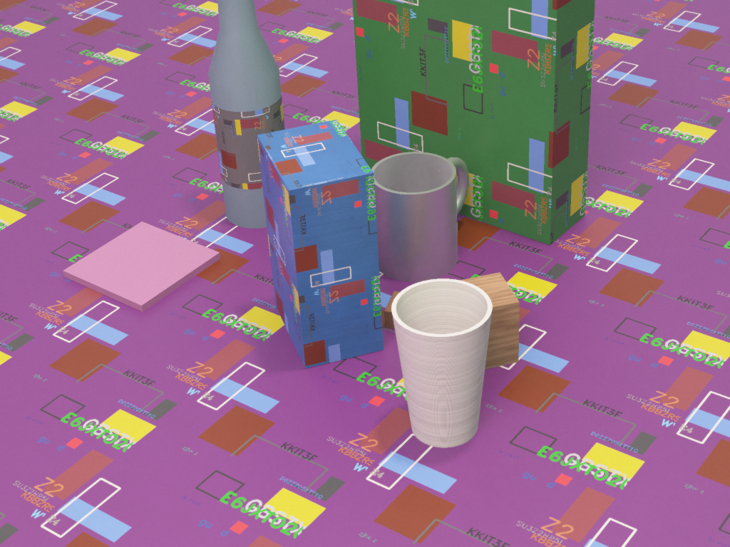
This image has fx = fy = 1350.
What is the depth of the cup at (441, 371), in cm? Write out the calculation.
Actual span: about 11.7 cm
Endpoints: (441, 278), (441, 446)
Span in the image = 446 - 278 = 168 px
Depth = focal length * actual span / span in the image = 1350 * 11.7 / 168 = 94.0 cm
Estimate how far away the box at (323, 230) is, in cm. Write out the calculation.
Actual span: about 17.9 cm
Endpoints: (312, 124), (337, 361)
Span in the image = sqrt((337 - 312)^2 + (361 - 124)^2) = 238 px
Depth = focal length * actual span / span in the image = 1350 * 17.9 / 238 = 101.5 cm
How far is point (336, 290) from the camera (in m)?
0.994
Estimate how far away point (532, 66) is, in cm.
107.0
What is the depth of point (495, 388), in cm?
99.3
